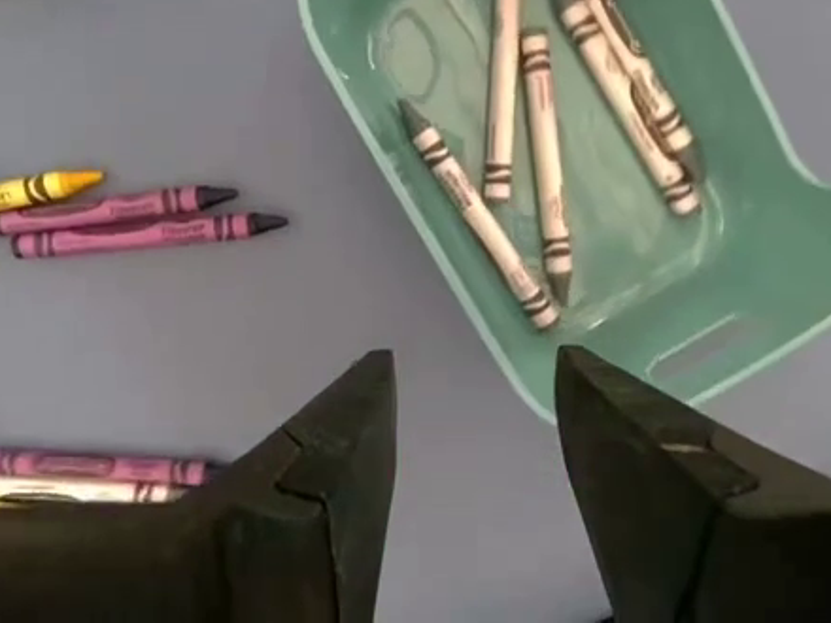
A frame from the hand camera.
If the purple crayon at (187,199) and the white crayon at (541,310) swapped places, which way would the purple crayon at (187,199) have to move across the image, left or right?
right
If pixels are streamed from the bottom row upward, does the purple crayon at (187,199) arrive before the white crayon at (541,310)?
no
Camera's view: is leftward or rightward the way to push the white crayon at (541,310) so it ends up touching the purple crayon at (187,199)?
leftward
